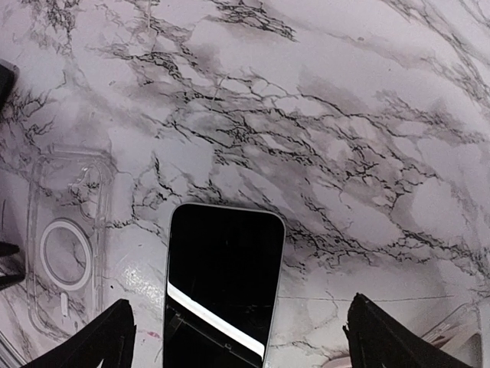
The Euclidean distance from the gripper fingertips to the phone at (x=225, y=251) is 6.3 centimeters.
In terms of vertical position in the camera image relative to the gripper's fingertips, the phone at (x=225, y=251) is further up.
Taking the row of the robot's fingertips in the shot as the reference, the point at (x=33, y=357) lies below it.
